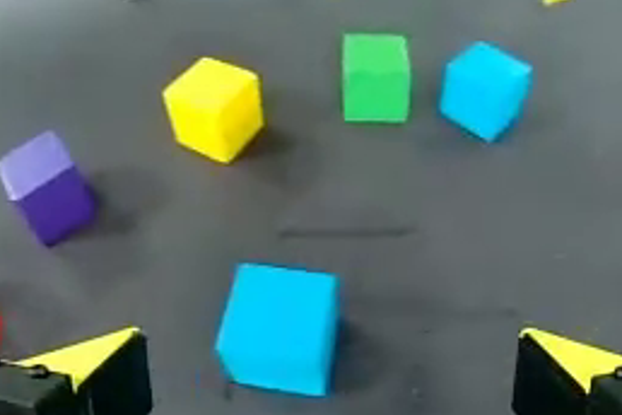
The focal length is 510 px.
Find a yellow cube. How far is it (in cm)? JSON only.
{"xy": [215, 97], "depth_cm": 20.7}
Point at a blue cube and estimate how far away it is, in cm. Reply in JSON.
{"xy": [488, 80], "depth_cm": 22.0}
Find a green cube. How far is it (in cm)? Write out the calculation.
Position in the image: (374, 61)
Edge pixels: (376, 34), (376, 121)
Apparent span = 121 - 34 = 87 px
Physical span ≈ 4.1 cm
Depth = focal length × physical span / apparent span = 510 × 4.1 / 87 = 24.0 cm
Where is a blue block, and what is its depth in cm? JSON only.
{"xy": [283, 310], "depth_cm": 14.2}
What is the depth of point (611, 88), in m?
0.266
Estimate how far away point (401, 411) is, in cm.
14.7
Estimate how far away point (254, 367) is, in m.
0.138
